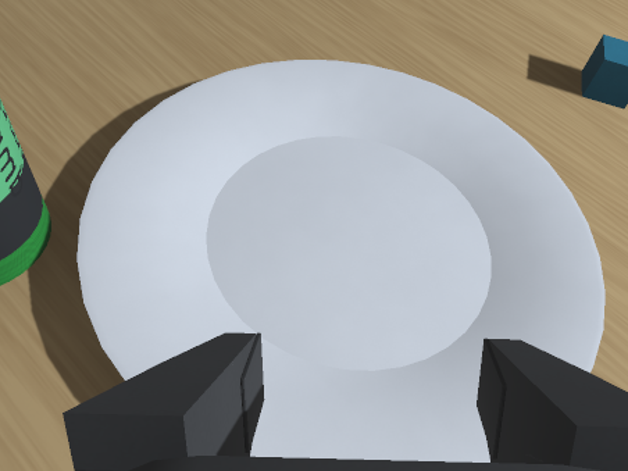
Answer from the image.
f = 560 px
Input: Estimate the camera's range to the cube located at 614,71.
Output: 14.2 inches
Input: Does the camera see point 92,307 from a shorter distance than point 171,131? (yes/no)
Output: Yes
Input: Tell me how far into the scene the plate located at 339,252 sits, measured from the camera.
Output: 10.8 inches
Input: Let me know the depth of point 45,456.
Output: 8.2 inches
